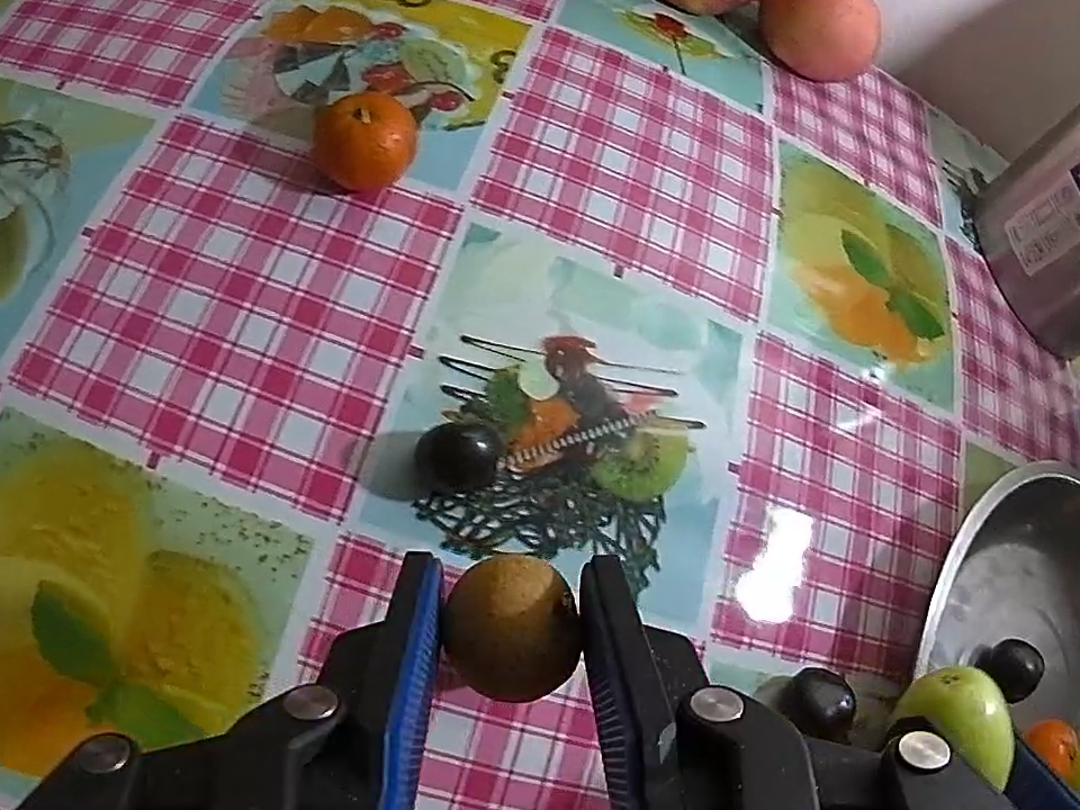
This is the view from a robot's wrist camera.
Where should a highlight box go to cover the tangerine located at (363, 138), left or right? left
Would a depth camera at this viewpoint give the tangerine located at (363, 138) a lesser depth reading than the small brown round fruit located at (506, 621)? no
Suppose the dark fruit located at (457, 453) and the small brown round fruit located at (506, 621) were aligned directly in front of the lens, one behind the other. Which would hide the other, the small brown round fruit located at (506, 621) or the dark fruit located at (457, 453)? the small brown round fruit
